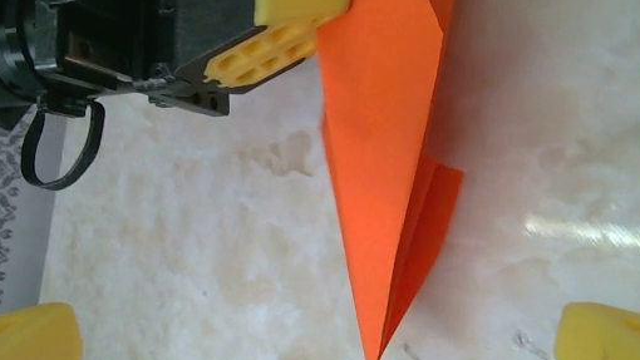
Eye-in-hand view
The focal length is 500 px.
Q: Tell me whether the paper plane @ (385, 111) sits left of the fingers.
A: Nope
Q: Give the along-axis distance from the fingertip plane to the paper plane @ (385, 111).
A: About 3.3in.
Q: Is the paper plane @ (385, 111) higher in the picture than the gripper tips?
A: Yep.
